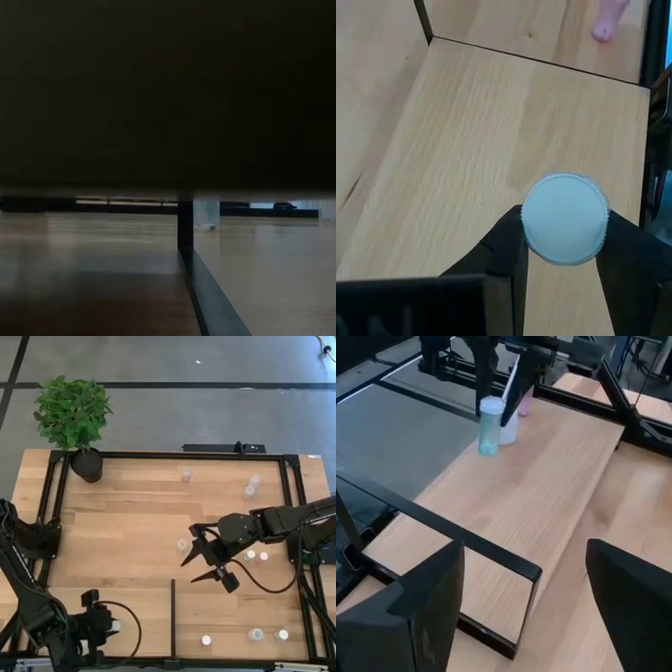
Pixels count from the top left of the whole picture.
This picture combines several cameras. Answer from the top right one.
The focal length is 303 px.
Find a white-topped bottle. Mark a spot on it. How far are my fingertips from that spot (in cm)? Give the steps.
Where the fingertips would meet: at (563, 224), depth ~ 11.0 cm
White-topped bottle: at (565, 219), depth ~ 9.1 cm
Ahead = object depth - fingertip depth = 9.1 - 11.0 = -1.9 cm
Right of the fingertips ~ -0.1 cm
Down from the fingertips ~ -0.4 cm
Distance = sqrt(ahead**2 + right**2 + down**2) = sqrt((-1.9)**2 + (-0.1)**2 + (-0.4)**2) = 1.9 cm
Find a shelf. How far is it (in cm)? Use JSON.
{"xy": [513, 140], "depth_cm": 24.0}
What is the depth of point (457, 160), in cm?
22.9
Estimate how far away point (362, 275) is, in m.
0.196
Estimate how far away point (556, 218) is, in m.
0.092
